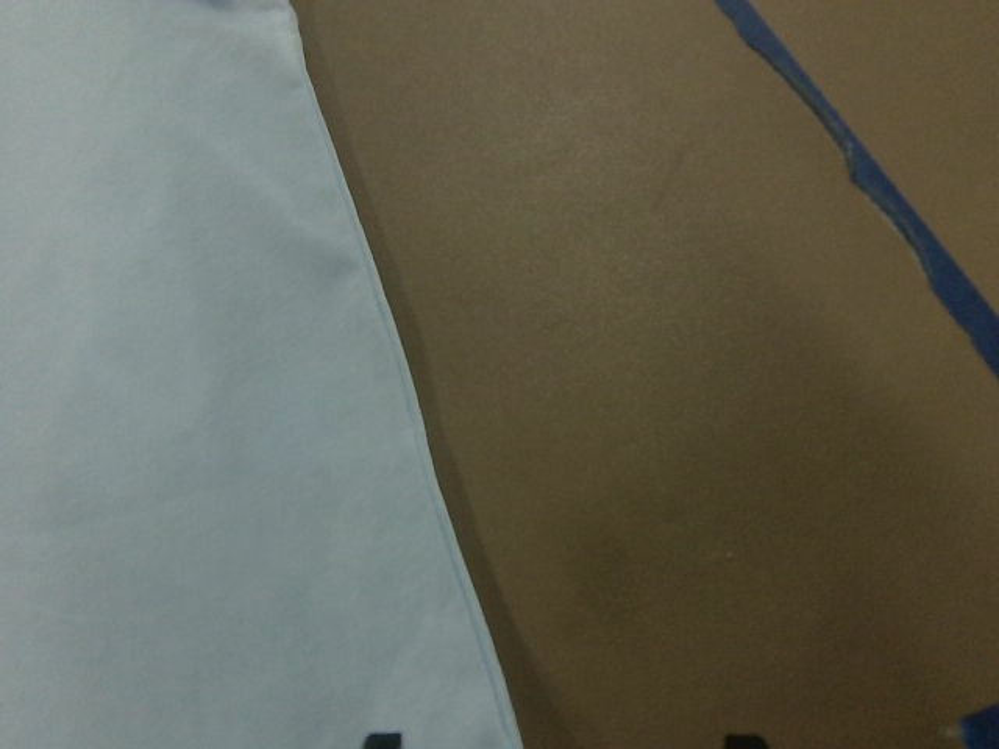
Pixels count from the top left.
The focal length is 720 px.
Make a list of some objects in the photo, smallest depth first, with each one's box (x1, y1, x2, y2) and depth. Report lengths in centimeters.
- blue tape strip: [716, 0, 999, 374], 19.7 cm
- white cloth: [0, 0, 520, 749], 21.6 cm

